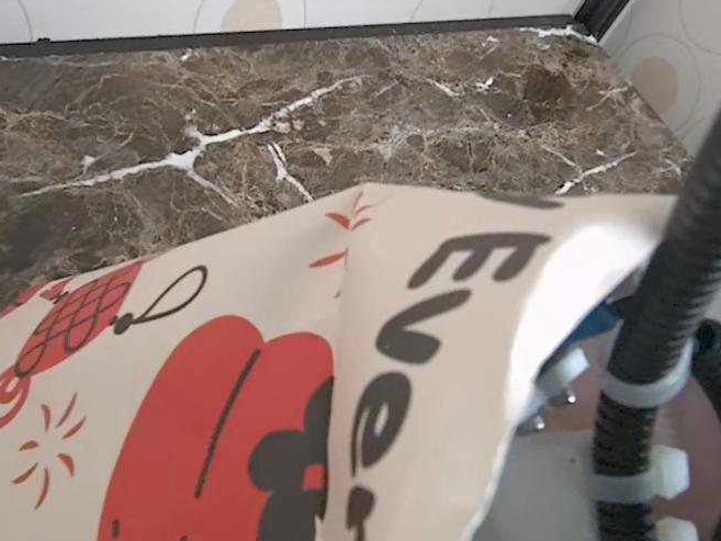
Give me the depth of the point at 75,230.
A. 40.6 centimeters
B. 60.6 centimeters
A
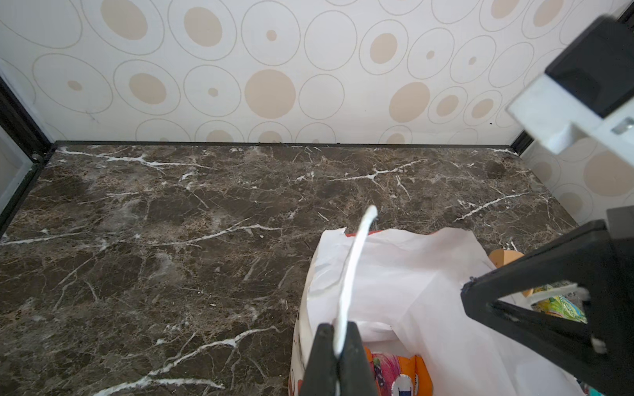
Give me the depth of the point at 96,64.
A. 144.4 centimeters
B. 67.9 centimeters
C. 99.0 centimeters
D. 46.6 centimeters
D
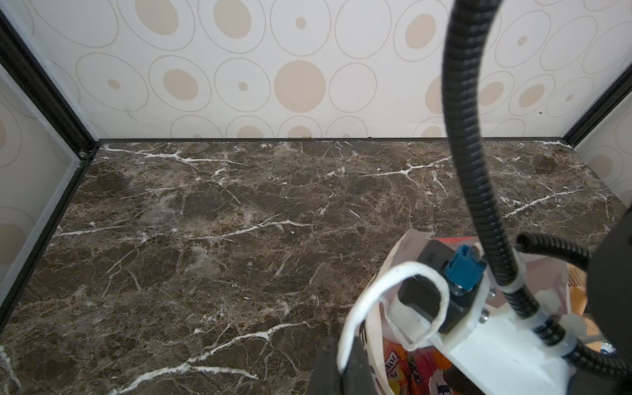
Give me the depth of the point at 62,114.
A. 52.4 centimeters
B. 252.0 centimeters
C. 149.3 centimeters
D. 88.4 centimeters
A
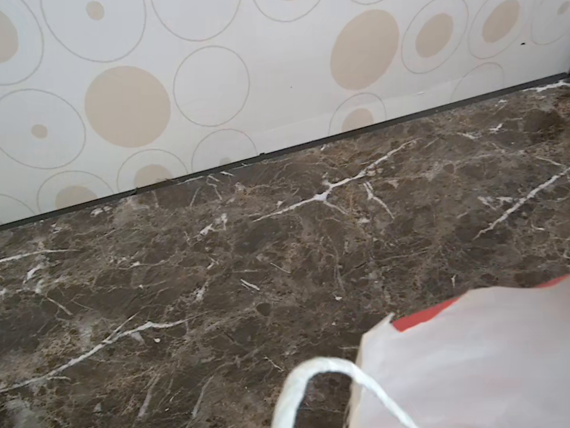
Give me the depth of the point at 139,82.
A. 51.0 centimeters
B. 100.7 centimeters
A
